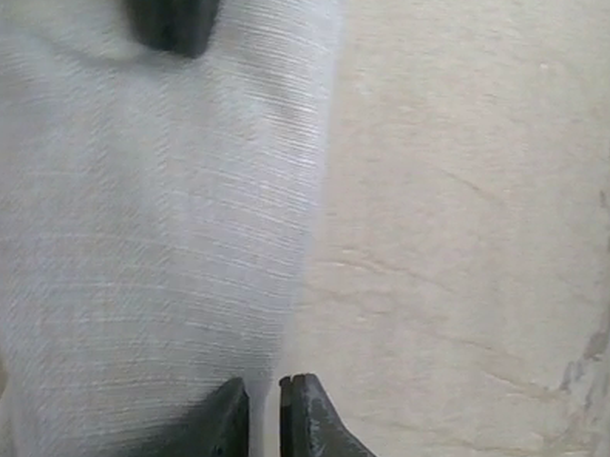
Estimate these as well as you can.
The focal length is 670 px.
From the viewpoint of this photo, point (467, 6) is 7.9 inches away.
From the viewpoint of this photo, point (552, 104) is 8.9 inches away.
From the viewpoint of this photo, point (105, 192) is 5.4 inches away.
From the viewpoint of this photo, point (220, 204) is 6.0 inches away.
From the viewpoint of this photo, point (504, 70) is 8.3 inches away.
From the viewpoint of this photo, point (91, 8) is 5.2 inches away.
